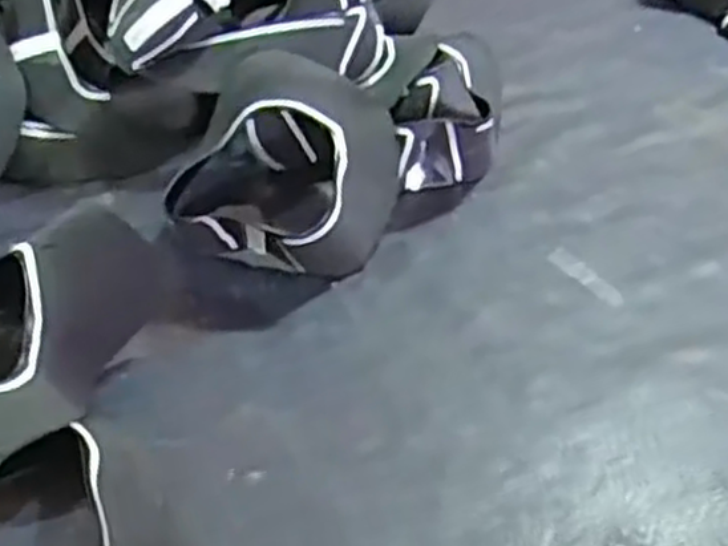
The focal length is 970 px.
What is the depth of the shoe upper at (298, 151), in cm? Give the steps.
Endpoints: (344, 77), (247, 265)
Real size ≈ 16.3 cm
Apparent size = √((344 − 247)² + (265 − 77)²) = 212 px
Distance = focal length × real size / apparent size = 970 × 16.3 / 212 = 74.6 cm
